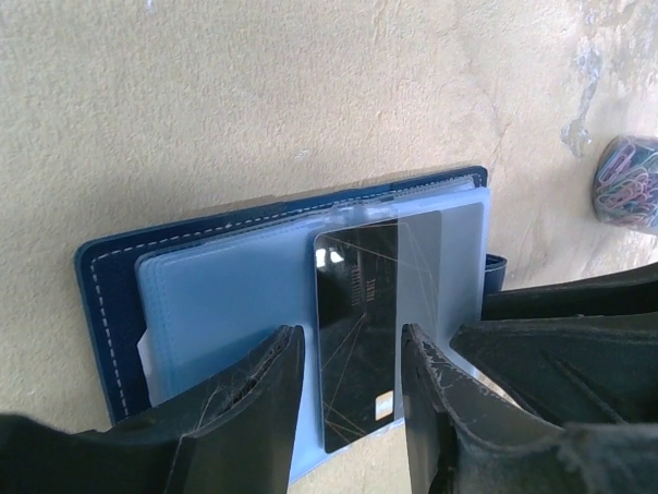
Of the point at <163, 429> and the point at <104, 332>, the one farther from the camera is the point at <104, 332>.
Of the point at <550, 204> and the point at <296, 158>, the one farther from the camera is the point at <550, 204>.
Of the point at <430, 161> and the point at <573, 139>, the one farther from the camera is the point at <573, 139>.
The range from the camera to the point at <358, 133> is 6.2 inches.
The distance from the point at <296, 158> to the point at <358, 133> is 1.0 inches.
